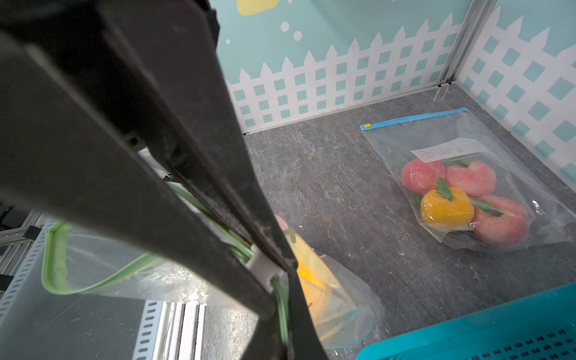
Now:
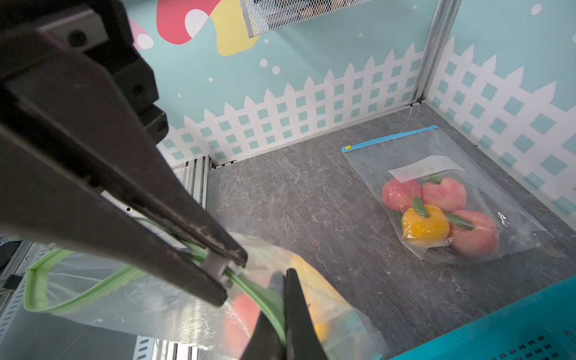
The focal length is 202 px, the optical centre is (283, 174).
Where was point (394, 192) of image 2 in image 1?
[415, 172]
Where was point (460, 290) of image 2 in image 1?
[478, 277]
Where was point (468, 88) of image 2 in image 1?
[509, 68]
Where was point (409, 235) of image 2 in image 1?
[430, 216]
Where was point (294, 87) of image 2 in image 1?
[315, 57]
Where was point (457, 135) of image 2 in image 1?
[488, 120]
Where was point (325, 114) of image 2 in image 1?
[345, 89]
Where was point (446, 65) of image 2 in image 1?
[486, 41]
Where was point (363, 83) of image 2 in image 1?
[389, 58]
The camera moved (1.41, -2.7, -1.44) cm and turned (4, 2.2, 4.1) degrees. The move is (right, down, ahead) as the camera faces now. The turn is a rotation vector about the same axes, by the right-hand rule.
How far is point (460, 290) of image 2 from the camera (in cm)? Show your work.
Match in image 1: (478, 277)
Lens distortion: small, but non-square pixels can throw off triangulation
Depth by eye: about 34.3 cm
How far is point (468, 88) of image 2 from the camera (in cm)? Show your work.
Match in image 1: (509, 68)
Lens distortion: small, but non-square pixels can throw off triangulation
Depth by eye: about 52.1 cm
